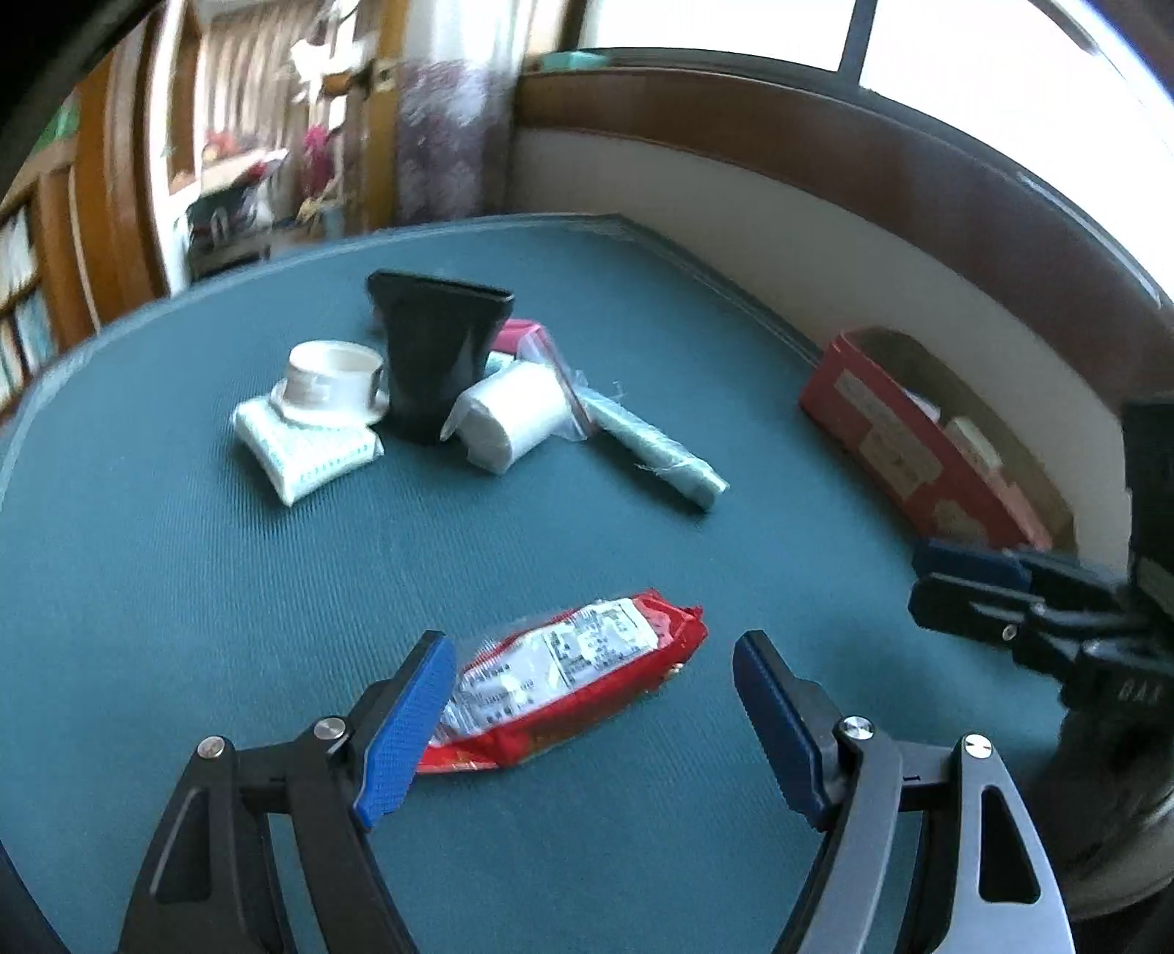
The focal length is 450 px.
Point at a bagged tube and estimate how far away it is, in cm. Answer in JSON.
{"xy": [652, 448], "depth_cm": 21.6}
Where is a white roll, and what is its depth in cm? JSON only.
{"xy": [510, 425], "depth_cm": 18.9}
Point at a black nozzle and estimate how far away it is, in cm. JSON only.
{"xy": [437, 359], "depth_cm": 19.4}
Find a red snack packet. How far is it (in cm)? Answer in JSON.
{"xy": [566, 679], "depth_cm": 12.3}
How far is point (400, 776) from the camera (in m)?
0.07
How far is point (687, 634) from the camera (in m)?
0.14
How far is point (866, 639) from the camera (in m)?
0.18
